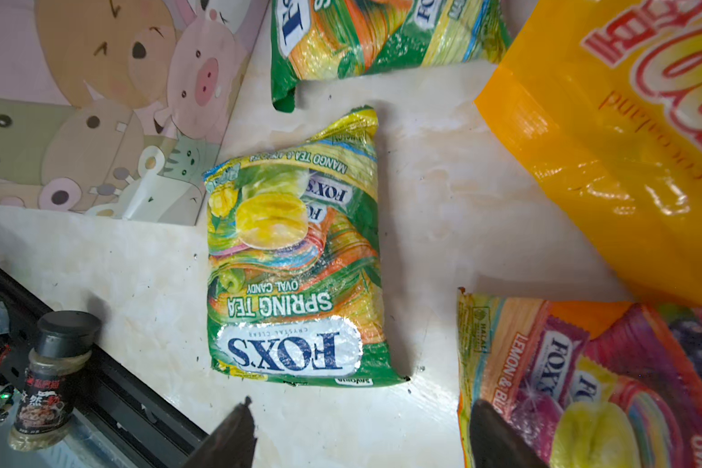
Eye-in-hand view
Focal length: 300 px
L/R offset to the red-and-orange fruit packet at <618, 410>: Right by 10.4 cm.
gap fingertips the green packet at <295, 270>: 9.2 cm.
depth reading for the red-and-orange fruit packet at <618, 410>: 12.0 cm.
